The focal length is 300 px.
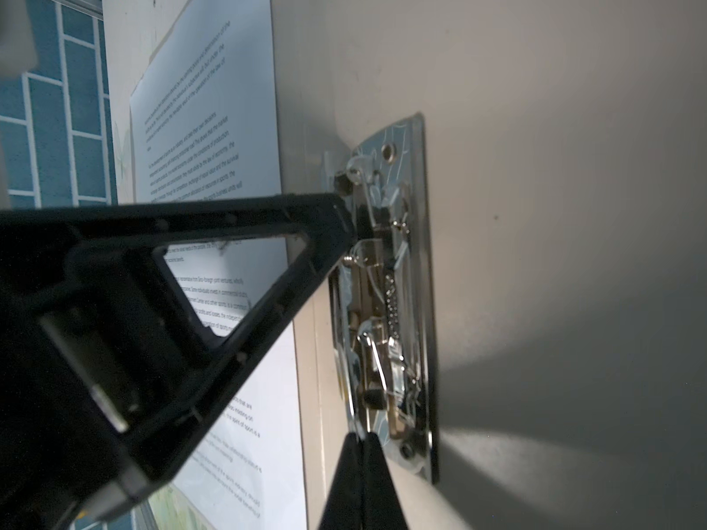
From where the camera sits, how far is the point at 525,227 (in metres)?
0.063

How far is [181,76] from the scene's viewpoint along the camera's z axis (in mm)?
206

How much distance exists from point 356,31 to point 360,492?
120 millimetres

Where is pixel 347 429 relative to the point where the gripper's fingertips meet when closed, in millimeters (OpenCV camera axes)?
(-2, 2, 13)

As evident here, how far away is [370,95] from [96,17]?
0.643 metres

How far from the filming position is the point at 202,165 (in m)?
0.186

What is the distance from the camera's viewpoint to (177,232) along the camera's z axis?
0.073 meters

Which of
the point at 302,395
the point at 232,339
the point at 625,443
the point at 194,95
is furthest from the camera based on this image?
the point at 194,95

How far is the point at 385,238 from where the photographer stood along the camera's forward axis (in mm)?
88

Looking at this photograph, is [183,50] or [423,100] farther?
[183,50]

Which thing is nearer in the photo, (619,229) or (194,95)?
(619,229)

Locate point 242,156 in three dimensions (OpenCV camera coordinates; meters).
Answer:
(-0.055, -0.050, 0.150)

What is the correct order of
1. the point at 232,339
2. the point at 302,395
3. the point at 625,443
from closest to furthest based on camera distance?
the point at 625,443, the point at 232,339, the point at 302,395

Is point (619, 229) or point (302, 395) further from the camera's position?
point (302, 395)

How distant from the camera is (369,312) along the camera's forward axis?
9.2cm

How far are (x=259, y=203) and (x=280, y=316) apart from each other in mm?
29

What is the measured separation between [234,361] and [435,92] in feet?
0.263

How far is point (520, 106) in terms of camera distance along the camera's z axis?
0.062m

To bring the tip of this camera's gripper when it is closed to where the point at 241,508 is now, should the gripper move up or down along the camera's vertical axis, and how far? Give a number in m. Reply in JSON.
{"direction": "down", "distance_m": 0.081}

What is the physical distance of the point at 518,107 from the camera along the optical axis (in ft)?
0.206

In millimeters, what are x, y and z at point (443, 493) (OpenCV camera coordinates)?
(25, 58, 79)

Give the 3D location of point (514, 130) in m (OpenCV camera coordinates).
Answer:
(0.034, -0.027, 0.063)

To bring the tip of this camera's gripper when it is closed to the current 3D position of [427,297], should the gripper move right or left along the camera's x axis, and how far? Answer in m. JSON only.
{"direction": "right", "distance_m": 0.020}

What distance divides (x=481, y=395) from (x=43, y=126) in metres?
0.659

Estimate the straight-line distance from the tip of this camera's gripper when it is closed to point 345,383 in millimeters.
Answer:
18

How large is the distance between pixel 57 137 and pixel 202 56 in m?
0.463

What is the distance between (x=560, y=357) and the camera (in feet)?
0.194
